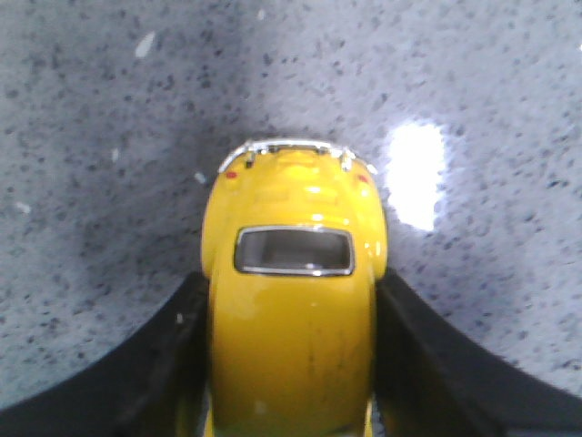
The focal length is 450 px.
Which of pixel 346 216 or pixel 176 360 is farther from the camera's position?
pixel 346 216

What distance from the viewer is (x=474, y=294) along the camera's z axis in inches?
5.05

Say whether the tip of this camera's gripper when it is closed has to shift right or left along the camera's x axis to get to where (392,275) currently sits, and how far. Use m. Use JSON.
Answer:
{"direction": "right", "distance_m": 0.025}

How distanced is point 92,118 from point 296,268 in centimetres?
7.2

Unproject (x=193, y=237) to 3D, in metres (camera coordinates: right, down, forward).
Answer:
(-0.028, 0.010, 0.127)

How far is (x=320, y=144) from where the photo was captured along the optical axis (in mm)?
117

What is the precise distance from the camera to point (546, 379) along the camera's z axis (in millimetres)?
132

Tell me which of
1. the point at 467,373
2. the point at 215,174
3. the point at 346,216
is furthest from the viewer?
the point at 215,174

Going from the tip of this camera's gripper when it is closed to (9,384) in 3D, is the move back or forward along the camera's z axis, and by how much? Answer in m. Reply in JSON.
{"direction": "forward", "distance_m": 0.020}

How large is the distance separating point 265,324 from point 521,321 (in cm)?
8.2

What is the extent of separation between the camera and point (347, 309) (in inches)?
3.63

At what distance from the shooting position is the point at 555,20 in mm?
115

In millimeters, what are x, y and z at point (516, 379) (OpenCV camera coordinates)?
(34, 27, 69)

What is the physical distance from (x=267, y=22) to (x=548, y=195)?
8.9 centimetres

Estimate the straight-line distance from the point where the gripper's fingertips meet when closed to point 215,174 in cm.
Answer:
4.6

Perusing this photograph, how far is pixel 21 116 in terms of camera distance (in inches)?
4.83

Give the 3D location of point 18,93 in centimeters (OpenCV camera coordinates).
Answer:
(-7.3, -2.9, 12.2)

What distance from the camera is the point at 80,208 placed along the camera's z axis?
0.416 ft

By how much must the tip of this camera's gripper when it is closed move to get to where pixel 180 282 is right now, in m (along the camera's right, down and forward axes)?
(-0.032, -0.009, 0.014)

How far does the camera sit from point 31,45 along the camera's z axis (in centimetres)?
12.0

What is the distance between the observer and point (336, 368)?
0.227 feet

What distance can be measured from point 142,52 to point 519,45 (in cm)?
9.8

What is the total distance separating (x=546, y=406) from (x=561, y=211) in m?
0.078

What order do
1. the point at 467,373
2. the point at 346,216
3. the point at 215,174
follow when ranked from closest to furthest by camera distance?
the point at 467,373, the point at 346,216, the point at 215,174

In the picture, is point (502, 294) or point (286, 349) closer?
point (286, 349)

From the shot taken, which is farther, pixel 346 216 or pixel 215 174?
pixel 215 174
